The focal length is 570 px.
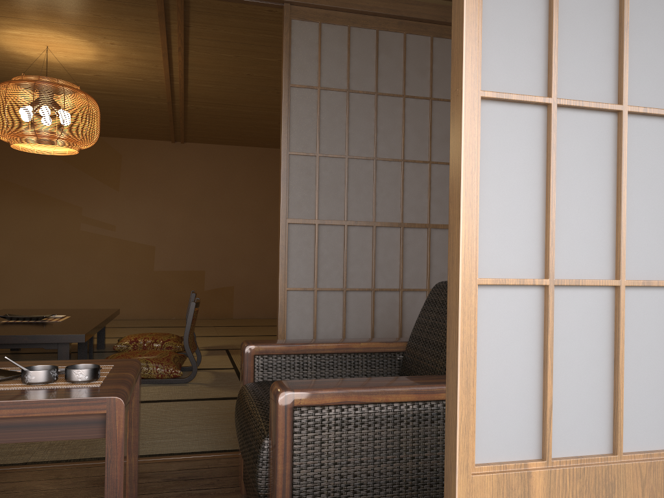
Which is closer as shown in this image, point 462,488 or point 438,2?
point 462,488

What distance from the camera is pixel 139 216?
797cm

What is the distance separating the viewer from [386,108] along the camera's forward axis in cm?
358

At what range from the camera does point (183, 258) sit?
812 centimetres

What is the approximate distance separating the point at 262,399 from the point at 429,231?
4.16ft

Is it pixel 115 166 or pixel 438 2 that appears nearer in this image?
pixel 438 2

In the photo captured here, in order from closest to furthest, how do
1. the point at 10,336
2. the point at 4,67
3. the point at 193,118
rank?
the point at 10,336 → the point at 4,67 → the point at 193,118

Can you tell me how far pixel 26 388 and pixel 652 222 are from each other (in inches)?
145

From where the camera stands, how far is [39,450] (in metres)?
2.44

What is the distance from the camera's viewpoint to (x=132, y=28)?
4.17 meters

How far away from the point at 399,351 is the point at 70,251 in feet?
22.2

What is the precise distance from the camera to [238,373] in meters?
4.23

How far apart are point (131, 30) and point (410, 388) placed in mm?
3848

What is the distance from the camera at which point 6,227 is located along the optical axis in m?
7.56

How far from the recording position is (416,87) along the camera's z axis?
3.78 m

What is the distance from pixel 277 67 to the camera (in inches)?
195

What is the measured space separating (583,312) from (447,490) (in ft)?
9.87

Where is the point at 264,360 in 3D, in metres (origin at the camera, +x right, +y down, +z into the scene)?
(-0.24, 0.36, 2.04)

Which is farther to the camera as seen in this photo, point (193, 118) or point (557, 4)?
point (193, 118)

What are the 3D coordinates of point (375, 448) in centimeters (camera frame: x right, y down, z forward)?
(10, 44, 135)

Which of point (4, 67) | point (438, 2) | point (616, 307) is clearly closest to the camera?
point (616, 307)

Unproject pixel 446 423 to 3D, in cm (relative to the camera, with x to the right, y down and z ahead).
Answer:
(18, 25, 89)

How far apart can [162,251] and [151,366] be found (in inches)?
177
